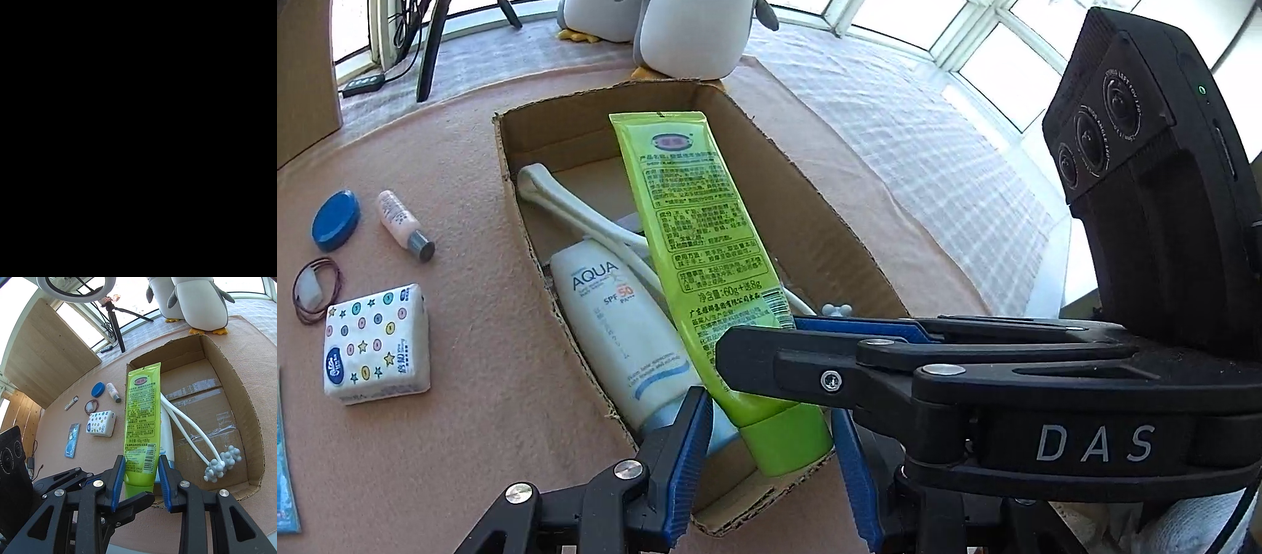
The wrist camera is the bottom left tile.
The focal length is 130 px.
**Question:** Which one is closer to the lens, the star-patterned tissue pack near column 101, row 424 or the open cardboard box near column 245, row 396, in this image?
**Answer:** The open cardboard box

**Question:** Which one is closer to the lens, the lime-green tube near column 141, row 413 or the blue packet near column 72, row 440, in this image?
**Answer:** The lime-green tube

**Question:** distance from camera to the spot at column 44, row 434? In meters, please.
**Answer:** ~0.565 meters

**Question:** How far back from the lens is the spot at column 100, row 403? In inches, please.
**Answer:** ~14.3 inches

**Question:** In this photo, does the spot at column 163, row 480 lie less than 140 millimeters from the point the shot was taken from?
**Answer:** Yep

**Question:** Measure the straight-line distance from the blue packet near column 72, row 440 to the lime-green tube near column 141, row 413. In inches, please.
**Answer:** ~12.9 inches

